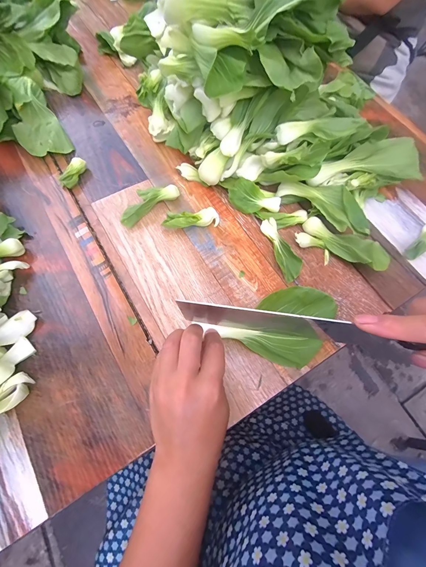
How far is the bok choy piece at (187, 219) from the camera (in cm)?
38.3
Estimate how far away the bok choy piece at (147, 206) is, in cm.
38.6
